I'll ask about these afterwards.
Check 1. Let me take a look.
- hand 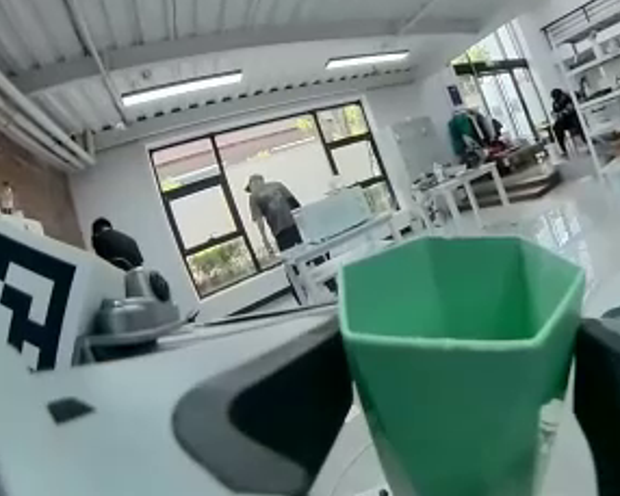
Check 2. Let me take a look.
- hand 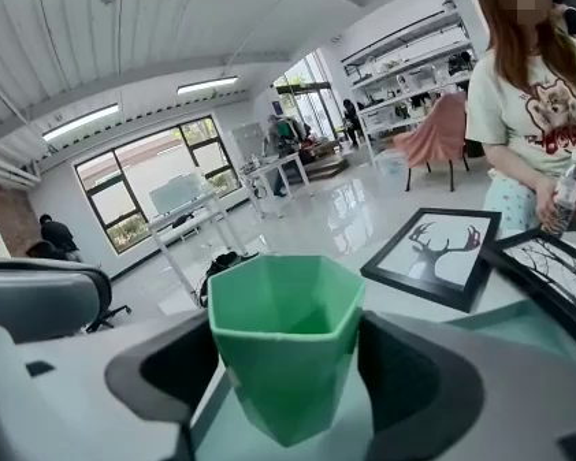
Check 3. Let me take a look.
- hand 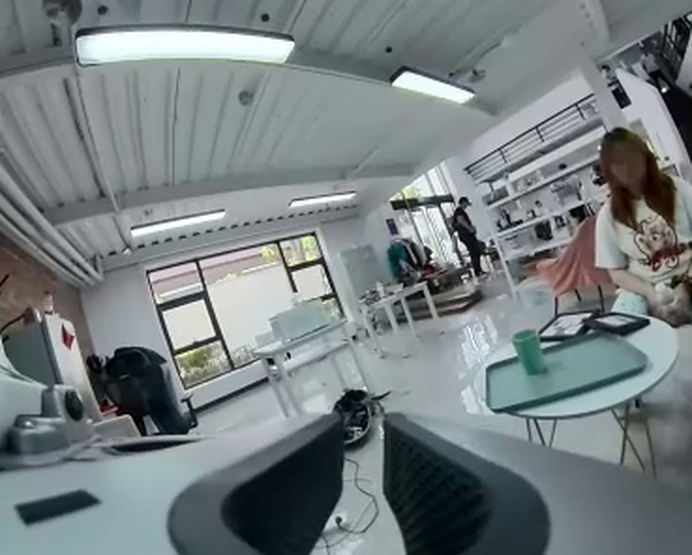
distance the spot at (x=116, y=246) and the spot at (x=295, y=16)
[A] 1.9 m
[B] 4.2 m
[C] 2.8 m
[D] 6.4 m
[B] 4.2 m
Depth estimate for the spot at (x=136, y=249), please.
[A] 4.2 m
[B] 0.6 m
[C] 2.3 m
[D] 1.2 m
[A] 4.2 m
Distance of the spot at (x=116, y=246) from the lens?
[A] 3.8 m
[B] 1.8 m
[A] 3.8 m
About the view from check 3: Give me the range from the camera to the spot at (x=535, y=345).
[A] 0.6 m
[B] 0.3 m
[A] 0.6 m
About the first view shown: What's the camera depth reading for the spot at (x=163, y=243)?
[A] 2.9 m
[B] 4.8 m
[B] 4.8 m
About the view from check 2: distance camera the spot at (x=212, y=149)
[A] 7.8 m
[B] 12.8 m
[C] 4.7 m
[C] 4.7 m
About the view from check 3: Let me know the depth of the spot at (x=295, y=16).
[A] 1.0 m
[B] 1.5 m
[B] 1.5 m
